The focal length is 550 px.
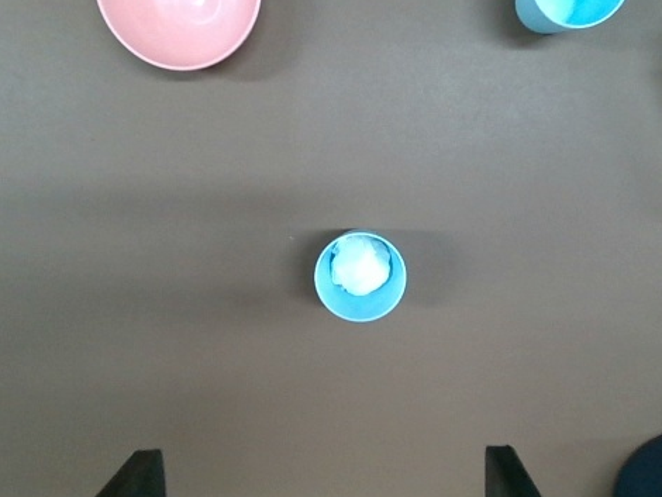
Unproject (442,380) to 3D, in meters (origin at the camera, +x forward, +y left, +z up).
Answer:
(0.554, -0.116, -0.136)

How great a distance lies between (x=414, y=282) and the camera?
53.5cm

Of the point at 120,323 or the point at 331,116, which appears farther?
the point at 120,323

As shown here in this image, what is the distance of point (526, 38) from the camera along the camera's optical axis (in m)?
0.482

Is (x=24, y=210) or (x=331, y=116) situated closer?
(x=331, y=116)

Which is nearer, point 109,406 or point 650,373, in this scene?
point 650,373

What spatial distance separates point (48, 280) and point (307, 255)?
0.261 m

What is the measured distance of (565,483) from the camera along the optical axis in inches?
22.46

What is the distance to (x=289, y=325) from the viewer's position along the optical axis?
55.2cm

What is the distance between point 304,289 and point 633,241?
1.064 feet

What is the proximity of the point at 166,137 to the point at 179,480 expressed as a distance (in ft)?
1.198

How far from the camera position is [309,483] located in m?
0.588

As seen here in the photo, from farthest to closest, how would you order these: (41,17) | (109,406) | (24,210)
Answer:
1. (109,406)
2. (24,210)
3. (41,17)

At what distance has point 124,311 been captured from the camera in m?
0.560

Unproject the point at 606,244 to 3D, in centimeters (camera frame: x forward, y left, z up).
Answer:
(51.4, -26.8, 0.4)

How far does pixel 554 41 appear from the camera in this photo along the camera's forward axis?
48.1 centimetres

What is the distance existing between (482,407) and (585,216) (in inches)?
8.69

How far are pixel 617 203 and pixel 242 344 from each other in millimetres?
393

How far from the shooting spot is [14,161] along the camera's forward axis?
1.756 feet

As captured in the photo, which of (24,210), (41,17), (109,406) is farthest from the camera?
(109,406)

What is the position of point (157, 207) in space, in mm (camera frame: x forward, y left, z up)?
(536, 167, 39)

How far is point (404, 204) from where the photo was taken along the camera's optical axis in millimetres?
520

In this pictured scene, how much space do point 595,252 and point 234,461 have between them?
16.98 inches
